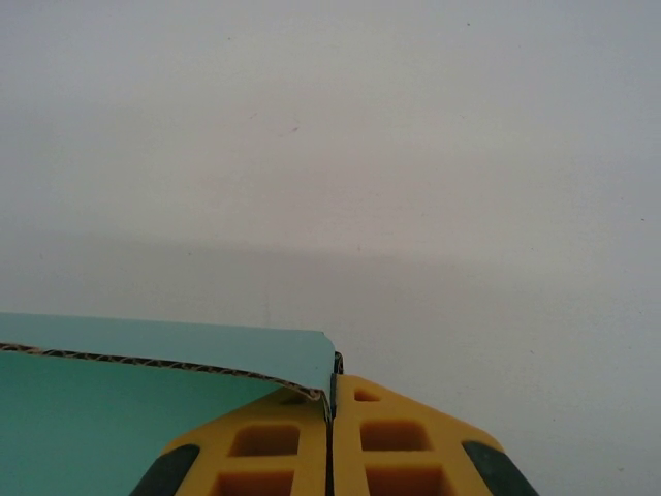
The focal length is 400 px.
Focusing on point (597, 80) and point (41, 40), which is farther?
point (41, 40)

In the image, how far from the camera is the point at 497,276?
0.713 feet

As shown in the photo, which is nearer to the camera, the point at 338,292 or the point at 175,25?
the point at 338,292

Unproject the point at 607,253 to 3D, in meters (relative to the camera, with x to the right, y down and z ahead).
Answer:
(0.149, 0.003, 0.216)

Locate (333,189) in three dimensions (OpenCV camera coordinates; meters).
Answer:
(0.000, -0.038, 0.262)

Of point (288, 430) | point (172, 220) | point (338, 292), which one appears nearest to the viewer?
point (288, 430)

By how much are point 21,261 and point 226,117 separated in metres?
0.172

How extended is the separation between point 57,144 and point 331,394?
34.5 cm

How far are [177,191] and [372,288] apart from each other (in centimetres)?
15.3

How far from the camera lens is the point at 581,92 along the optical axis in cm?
28.2

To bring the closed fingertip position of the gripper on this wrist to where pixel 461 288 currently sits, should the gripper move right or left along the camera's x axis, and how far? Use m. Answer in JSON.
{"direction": "right", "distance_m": 0.068}

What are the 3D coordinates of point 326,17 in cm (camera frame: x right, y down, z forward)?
(-0.5, -21.3, 37.1)

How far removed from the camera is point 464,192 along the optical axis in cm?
24.9

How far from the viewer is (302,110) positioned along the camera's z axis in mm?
306

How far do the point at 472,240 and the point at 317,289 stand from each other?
9.3 cm

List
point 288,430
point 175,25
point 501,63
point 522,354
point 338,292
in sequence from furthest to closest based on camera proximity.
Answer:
point 175,25 → point 501,63 → point 338,292 → point 522,354 → point 288,430

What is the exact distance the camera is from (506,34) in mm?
327

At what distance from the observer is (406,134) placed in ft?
0.920

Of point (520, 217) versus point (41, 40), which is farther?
point (41, 40)

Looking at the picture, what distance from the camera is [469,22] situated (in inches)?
13.43

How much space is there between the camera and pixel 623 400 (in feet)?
0.587

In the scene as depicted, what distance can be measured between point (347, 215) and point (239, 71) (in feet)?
0.599

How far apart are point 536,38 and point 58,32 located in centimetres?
46.4

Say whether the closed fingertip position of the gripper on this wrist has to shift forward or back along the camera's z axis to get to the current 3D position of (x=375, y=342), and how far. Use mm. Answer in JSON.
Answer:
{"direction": "forward", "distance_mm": 113}

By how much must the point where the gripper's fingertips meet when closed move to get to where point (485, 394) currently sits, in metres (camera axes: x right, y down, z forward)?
(0.071, 0.033, 0.094)

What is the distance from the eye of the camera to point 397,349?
20.3 cm

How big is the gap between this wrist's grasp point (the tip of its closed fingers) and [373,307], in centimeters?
12.5
